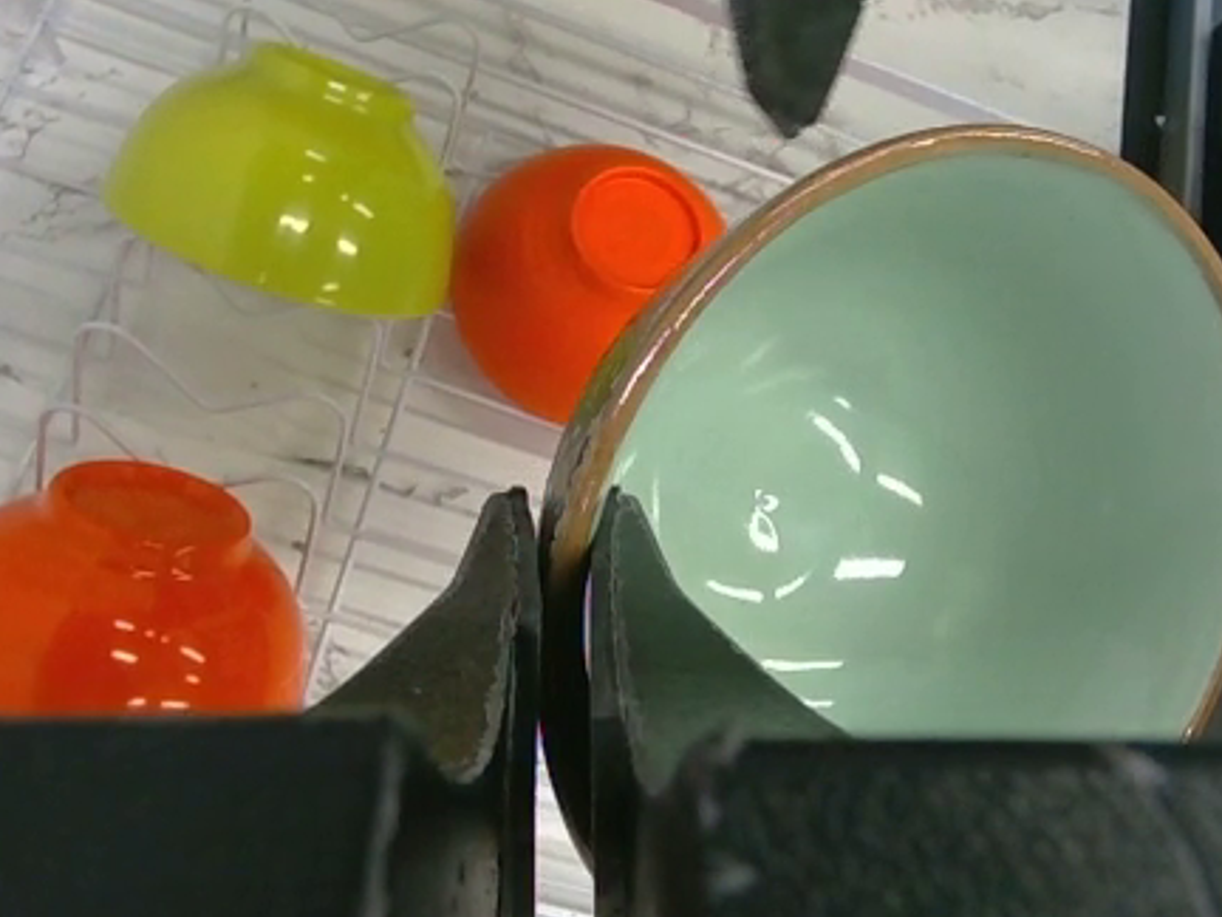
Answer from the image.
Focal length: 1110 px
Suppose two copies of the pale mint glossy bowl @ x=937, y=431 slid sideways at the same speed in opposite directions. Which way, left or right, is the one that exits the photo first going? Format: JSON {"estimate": "right"}
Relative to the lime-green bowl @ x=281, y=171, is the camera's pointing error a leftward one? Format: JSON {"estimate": "no"}
